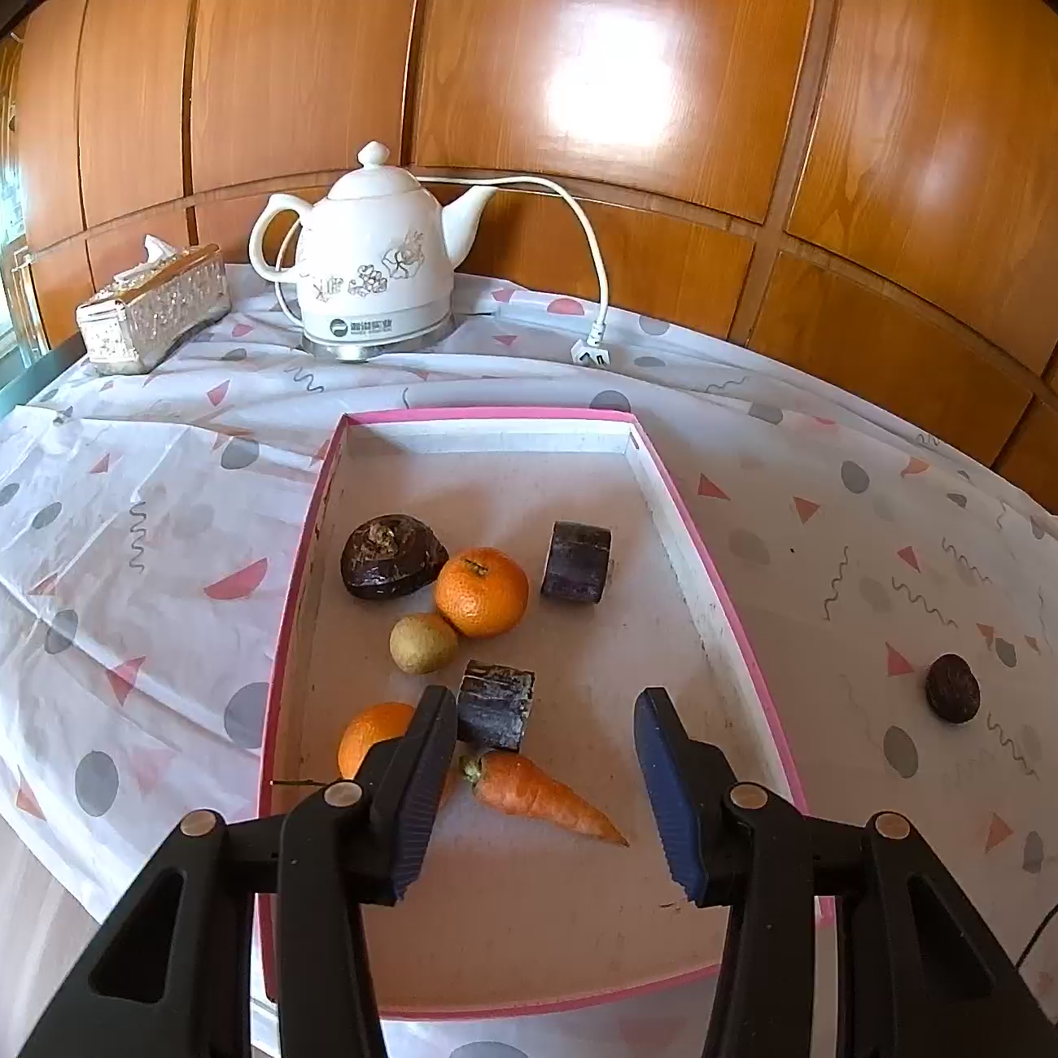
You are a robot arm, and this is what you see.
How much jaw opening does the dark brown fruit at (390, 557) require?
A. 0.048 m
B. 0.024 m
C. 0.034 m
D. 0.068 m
A. 0.048 m
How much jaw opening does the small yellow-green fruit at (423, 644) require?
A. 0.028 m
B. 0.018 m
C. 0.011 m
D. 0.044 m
A. 0.028 m
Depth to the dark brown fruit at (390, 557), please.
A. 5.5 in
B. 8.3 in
B. 8.3 in
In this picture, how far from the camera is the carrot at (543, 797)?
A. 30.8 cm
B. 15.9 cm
B. 15.9 cm
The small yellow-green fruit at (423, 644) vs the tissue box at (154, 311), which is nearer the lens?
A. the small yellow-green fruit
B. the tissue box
A. the small yellow-green fruit
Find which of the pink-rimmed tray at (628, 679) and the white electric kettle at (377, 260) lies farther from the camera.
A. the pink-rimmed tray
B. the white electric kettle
B. the white electric kettle
